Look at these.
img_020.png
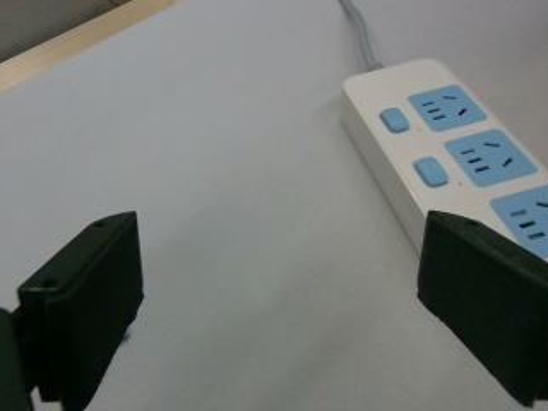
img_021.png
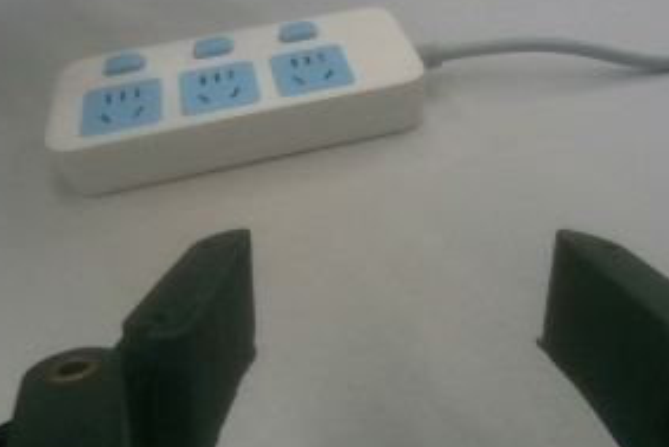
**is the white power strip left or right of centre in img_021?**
left

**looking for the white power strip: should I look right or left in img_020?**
right

